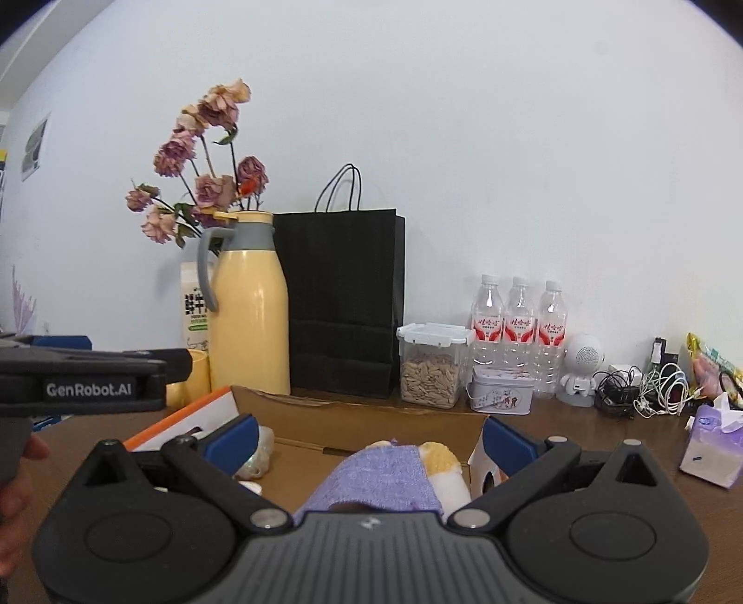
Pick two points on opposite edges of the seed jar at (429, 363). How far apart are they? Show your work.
Physical size ≈ 12.3 cm
Endpoints: (401, 360), (470, 369)
Apparent size = √((470 − 401)² + (369 − 360)²) = 70 px
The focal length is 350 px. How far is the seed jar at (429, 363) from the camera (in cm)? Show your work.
Distance = focal length × physical size / apparent size = 350 × 12.3 / 70 = 61.5 cm
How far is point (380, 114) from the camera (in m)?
0.63
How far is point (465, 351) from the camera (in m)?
0.56
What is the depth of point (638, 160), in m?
0.50
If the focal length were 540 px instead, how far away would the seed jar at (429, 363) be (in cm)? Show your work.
Distance = focal length × physical size / apparent size = 540 × 12.3 / 70 = 94.9 cm
